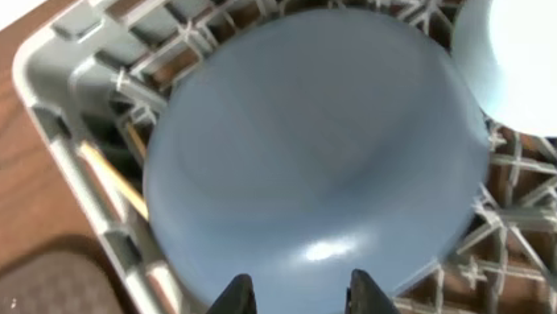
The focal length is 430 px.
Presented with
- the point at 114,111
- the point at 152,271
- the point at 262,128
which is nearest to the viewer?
the point at 262,128

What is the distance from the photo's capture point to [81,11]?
0.923 feet

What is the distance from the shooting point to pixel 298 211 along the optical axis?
183mm

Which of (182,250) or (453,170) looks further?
(182,250)

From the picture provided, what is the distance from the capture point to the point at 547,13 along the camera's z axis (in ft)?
0.754

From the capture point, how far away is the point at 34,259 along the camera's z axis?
36.7 cm

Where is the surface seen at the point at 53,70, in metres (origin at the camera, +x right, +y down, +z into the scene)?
(-0.156, -0.060, 0.300)

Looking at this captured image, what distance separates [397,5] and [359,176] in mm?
204

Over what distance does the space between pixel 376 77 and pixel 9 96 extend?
0.349 m

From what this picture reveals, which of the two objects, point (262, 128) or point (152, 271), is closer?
point (262, 128)

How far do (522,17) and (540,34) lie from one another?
14mm

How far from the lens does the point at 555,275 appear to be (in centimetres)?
28.0

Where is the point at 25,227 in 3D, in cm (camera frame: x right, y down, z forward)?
(-21.8, 6.1, 37.6)

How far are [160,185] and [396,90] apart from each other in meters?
0.128

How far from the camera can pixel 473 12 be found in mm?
252

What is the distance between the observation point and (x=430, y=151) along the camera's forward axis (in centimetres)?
18.4

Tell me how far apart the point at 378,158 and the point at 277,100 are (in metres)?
0.059

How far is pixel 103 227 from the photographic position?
0.256 m

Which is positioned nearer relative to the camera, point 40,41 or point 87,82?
point 40,41

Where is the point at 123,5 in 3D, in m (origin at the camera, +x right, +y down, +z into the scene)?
(-0.110, -0.108, 0.308)

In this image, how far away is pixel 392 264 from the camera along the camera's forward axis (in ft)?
0.583

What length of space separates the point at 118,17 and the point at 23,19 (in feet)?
0.517

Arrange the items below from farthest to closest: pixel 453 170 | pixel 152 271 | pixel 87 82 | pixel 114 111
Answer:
pixel 114 111, pixel 87 82, pixel 152 271, pixel 453 170
